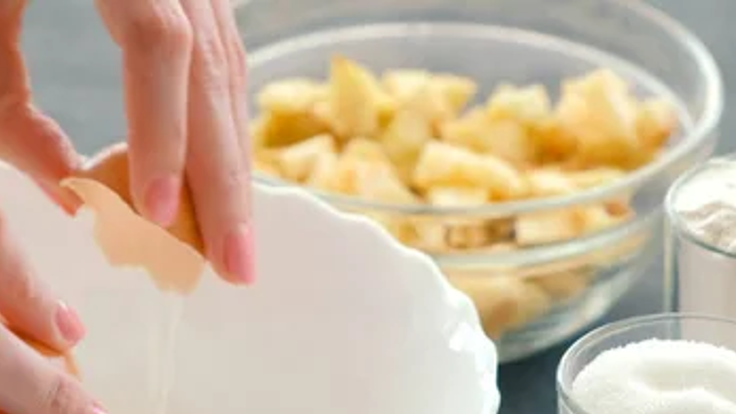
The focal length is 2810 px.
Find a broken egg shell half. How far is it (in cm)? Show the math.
Position in the image: (136, 230)
Edges: (83, 168), (196, 285)
Size in pixels = √((196 - 83)² + (285 - 168)²) = 163 px
Real size ≈ 4.0 cm
Depth = focal length · real size / size in pixels = 2810 · 4.0 / 163 = 69.0 cm
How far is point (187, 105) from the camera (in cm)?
66.6
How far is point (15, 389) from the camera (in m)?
0.599
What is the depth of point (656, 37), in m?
0.869
